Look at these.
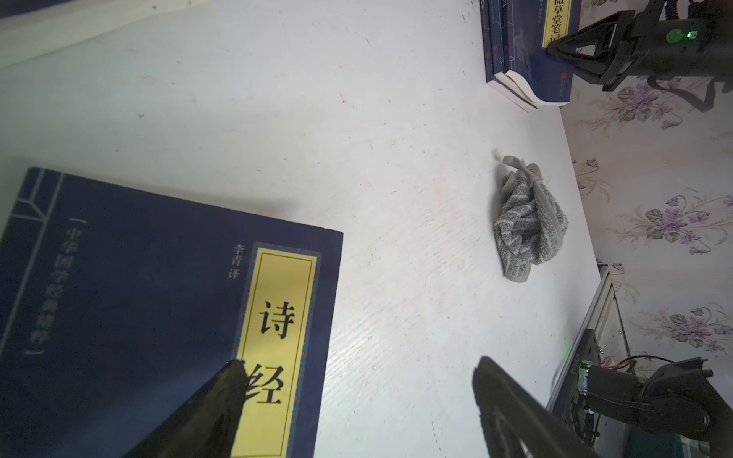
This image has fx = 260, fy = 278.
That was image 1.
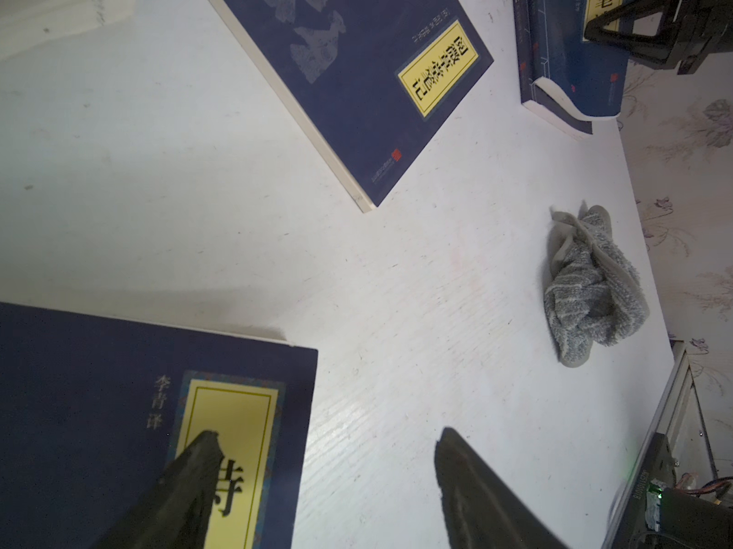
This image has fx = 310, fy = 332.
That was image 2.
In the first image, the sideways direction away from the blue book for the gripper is right.
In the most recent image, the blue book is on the right.
